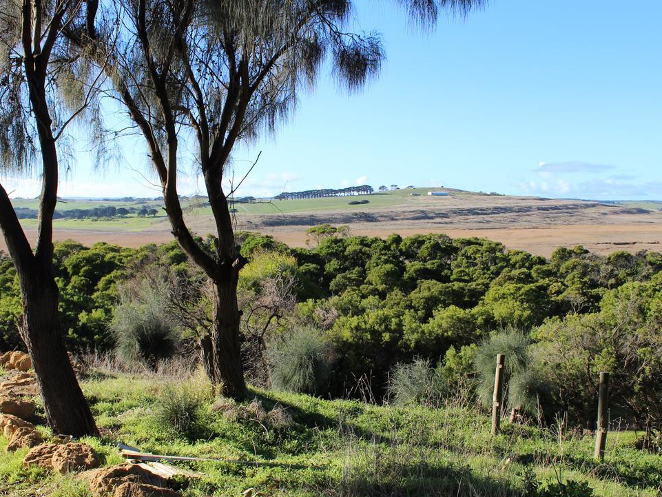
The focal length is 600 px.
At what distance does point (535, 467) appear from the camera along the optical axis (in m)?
5.86

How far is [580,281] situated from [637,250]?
28.2 meters

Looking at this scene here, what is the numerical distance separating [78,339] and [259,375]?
563cm

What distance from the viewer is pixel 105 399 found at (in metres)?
7.86

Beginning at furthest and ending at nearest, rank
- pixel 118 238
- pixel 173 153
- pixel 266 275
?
pixel 118 238
pixel 266 275
pixel 173 153

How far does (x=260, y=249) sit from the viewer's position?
84.6 ft

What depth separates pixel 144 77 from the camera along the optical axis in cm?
747

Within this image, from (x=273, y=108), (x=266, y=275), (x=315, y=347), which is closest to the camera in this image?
(x=273, y=108)

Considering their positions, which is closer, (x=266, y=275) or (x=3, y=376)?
(x=3, y=376)

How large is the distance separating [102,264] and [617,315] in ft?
65.9

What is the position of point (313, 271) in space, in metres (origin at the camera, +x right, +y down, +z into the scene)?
(-0.72, 0.99, 25.46)

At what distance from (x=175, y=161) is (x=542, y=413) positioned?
7557 millimetres

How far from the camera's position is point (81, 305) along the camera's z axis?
57.1ft

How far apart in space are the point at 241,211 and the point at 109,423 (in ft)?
11.0

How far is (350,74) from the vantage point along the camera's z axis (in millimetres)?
8111

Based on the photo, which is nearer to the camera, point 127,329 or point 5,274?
point 127,329

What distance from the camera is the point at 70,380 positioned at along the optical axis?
5.79 m

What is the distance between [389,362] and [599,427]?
8.04 m

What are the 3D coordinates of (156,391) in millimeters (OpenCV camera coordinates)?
(-2302, 1887, 8033)

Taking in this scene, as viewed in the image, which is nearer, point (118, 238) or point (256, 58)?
point (256, 58)

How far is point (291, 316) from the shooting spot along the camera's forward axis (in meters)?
15.6

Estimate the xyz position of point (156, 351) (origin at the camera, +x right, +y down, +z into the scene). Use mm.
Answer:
(-3763, 2221, 13139)

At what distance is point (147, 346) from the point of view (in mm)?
13044
